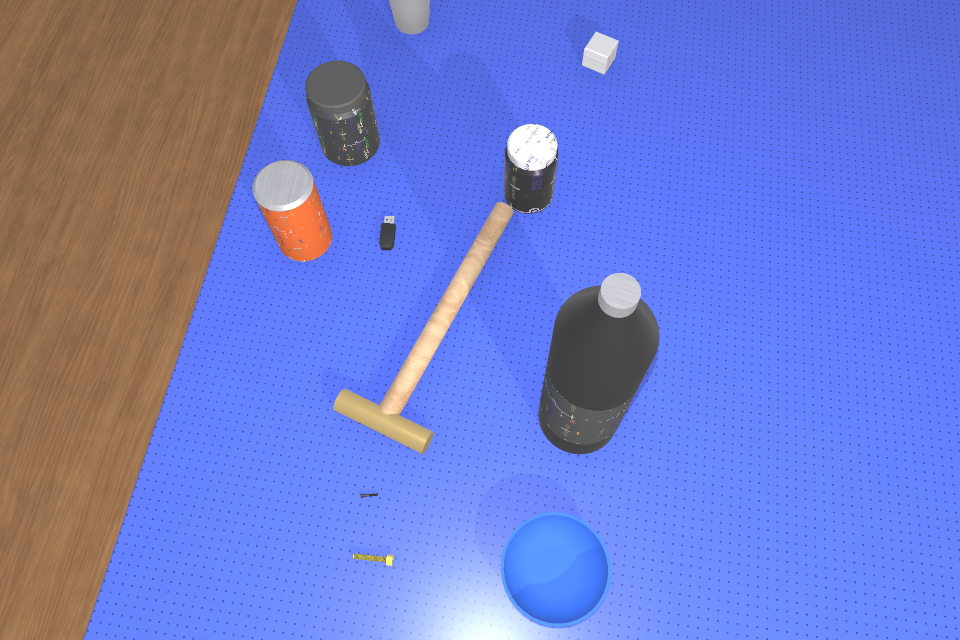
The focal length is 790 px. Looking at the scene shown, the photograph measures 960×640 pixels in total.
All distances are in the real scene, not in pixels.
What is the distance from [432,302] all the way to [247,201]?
0.275m

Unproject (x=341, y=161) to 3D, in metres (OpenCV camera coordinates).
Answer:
(-0.175, -0.200, 0.993)

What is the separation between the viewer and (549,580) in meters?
0.795

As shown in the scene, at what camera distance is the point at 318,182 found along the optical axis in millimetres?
999

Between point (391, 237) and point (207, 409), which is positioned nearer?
point (207, 409)

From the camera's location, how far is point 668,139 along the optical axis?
3.345ft

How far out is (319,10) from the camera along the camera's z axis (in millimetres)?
1117

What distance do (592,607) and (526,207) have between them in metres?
0.461

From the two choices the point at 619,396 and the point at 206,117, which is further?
the point at 206,117

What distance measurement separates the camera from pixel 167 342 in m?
1.820

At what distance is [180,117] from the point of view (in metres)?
2.084

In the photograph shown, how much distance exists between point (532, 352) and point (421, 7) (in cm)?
50.0

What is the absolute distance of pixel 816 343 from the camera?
90.1cm

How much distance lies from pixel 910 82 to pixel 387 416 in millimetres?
822

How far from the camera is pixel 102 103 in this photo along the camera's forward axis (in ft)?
6.908

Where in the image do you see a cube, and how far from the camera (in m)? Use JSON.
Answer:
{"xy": [600, 52], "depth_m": 1.036}

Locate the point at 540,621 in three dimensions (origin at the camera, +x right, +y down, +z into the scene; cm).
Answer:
(5.8, 28.7, 75.1)

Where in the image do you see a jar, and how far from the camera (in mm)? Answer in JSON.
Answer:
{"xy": [530, 168], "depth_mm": 887}

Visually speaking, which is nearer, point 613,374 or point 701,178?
point 613,374
